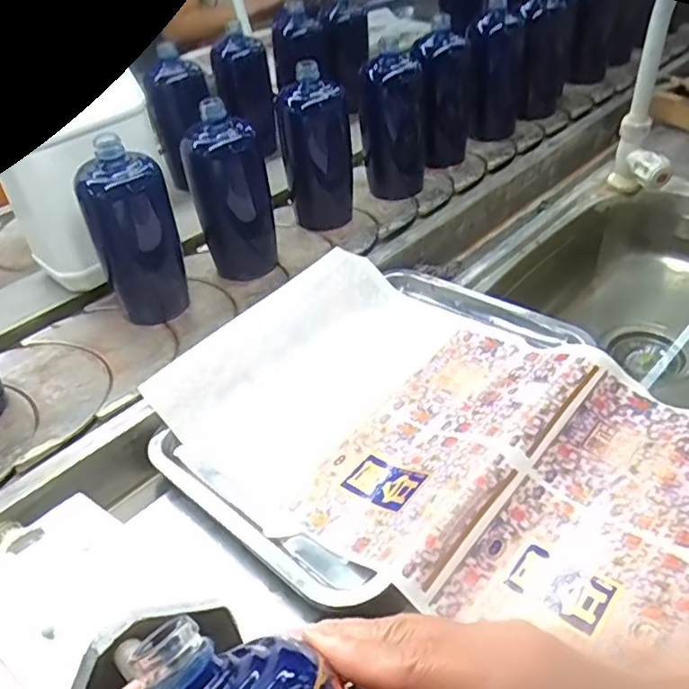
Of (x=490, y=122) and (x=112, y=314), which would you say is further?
(x=490, y=122)

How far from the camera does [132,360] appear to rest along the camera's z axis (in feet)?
2.088

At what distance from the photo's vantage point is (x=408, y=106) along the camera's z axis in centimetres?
80.1

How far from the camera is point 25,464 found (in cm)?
53.4

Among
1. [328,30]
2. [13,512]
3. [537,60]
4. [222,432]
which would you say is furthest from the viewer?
[328,30]

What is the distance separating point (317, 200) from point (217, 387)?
31.3 cm

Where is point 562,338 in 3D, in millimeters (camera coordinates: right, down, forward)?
(200, -5, 582)

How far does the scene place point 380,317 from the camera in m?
0.662

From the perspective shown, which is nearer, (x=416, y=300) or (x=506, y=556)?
(x=506, y=556)

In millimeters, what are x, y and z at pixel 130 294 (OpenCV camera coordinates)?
(-224, -52, 665)

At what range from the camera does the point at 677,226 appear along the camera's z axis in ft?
2.790

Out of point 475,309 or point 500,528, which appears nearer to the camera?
point 500,528

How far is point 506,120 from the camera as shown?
1.014 m

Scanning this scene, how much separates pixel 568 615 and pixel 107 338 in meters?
0.508

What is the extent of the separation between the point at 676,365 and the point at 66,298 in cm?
69.6

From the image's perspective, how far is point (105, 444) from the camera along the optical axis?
537mm

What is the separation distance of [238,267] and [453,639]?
1.863 feet

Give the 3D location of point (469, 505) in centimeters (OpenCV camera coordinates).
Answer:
(8.9, 11.4, 45.2)

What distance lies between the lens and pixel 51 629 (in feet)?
1.293

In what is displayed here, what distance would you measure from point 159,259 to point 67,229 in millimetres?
108

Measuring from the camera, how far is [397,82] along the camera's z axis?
79.1 centimetres

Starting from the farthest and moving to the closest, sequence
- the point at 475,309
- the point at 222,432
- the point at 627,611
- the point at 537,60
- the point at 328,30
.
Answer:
the point at 328,30 → the point at 537,60 → the point at 475,309 → the point at 222,432 → the point at 627,611

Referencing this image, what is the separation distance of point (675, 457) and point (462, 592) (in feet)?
0.653
